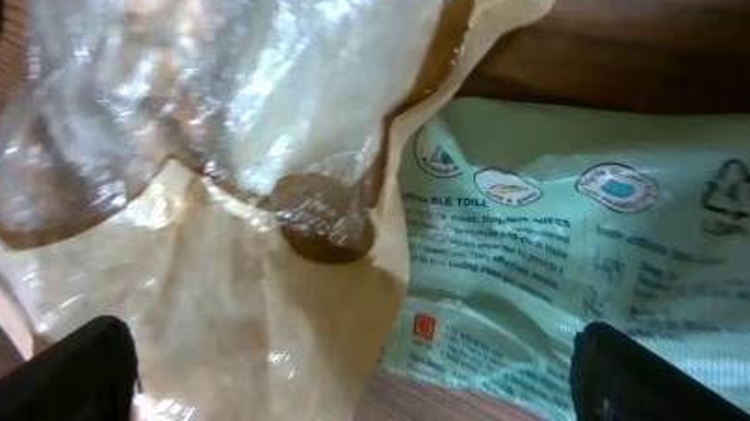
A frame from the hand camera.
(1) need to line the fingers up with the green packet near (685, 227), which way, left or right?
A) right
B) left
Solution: A
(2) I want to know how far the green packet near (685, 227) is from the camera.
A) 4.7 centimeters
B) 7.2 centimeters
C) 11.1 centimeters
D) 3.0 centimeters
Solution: C
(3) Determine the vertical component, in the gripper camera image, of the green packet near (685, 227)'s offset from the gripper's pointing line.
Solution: up 0.8 centimeters
